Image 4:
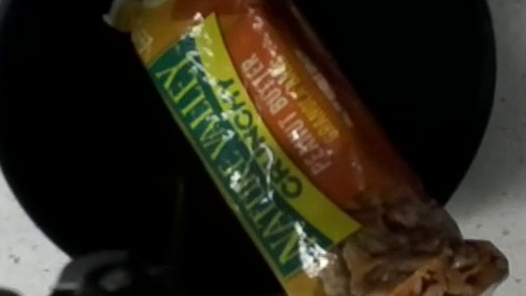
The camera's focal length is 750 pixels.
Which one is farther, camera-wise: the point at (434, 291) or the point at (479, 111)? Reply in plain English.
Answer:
I'd go with the point at (479, 111).
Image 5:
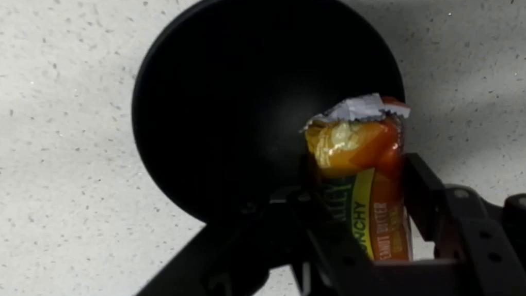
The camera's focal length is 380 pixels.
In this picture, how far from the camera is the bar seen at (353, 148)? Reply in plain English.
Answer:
Somewhere near 0.149 meters.
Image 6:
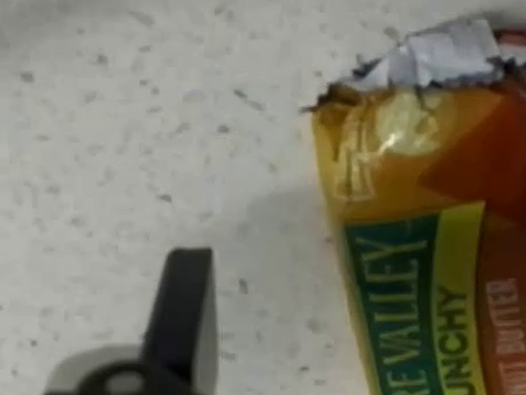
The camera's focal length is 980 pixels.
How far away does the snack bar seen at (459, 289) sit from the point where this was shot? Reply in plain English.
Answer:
Looks like 0.173 meters.
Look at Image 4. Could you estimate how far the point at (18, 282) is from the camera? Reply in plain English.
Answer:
0.269 meters, roughly.
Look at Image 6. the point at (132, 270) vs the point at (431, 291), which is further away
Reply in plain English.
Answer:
The point at (132, 270), it's more distant.
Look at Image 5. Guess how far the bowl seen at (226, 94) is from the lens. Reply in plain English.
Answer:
It's 0.209 meters away.
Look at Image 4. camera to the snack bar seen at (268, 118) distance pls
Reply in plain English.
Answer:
About 0.171 meters.
